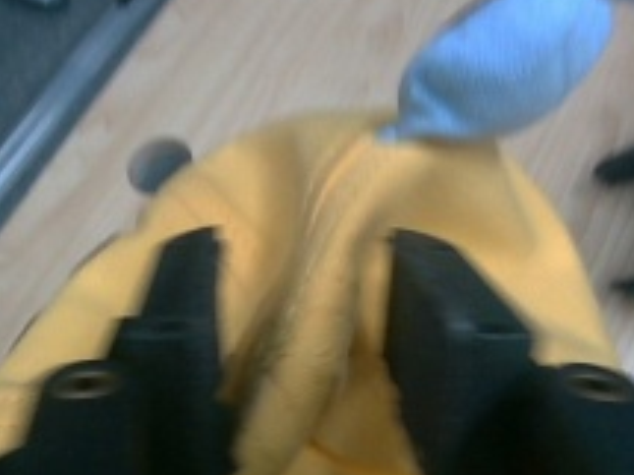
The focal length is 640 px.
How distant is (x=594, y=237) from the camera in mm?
403

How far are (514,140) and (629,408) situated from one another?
389mm

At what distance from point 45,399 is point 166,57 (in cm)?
47.9

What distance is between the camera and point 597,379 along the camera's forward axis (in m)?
0.076

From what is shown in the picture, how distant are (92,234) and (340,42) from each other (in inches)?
9.18

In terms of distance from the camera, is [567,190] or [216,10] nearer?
[567,190]

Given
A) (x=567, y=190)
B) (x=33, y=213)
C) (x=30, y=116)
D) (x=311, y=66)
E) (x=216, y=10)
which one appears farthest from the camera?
(x=30, y=116)

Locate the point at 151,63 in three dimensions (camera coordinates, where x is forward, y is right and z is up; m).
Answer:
(0.508, -0.133, 0.140)

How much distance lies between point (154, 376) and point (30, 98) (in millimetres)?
1415

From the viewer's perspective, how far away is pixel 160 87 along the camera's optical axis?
19.47 inches

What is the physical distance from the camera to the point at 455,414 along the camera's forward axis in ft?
0.263

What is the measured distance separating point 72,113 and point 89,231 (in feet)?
3.125

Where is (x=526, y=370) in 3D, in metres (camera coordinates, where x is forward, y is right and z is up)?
(0.080, 0.025, -0.016)

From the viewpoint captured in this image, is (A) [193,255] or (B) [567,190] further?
(B) [567,190]

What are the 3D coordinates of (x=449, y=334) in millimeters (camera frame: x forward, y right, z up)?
(80, 16, -12)

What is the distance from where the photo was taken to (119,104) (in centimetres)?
49.1

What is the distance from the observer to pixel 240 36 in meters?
0.509

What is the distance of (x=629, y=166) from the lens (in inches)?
15.43

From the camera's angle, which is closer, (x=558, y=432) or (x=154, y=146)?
(x=558, y=432)

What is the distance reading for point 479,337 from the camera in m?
0.078

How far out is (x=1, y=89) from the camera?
134.3cm

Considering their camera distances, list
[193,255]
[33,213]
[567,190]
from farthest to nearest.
[33,213] → [567,190] → [193,255]
